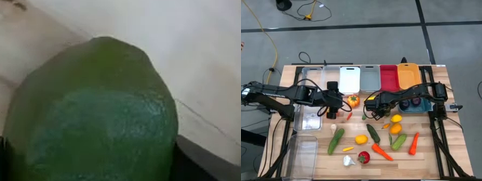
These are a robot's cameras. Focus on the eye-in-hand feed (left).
<question>In this image, is the dark green lime-like fruit at pixel x=89, y=155 over 3 in away from the camera? Answer yes or no.</question>
<answer>Yes</answer>
<question>how far behind the surface at x=65, y=142, depth-wise, is the surface at x=213, y=31? Tell me briefly.</question>
<answer>By about 2.3 in.</answer>
<question>How far does the surface at x=94, y=179 lie from the point of view of this shot? Answer in a sentence.</question>
<answer>The surface at x=94, y=179 sits about 3.7 in away.</answer>
<question>How far away from the viewer does the surface at x=145, y=95 sit? Tell me briefly.</question>
<answer>3.9 in from the camera.</answer>
<question>The surface at x=77, y=13 or the surface at x=116, y=73: which one is farther away from the camera? Answer in a sentence.</question>
<answer>The surface at x=77, y=13 lies farther out.</answer>
<question>I want to know how far the surface at x=124, y=165 is from the camera. Tell me briefly.</question>
<answer>Close to 3.8 in.</answer>
<question>Give an estimate of the distance between the surface at x=124, y=165 and the dark green lime-like fruit at pixel x=89, y=155. Tell me briefly.</question>
<answer>About 0.4 in apart.</answer>
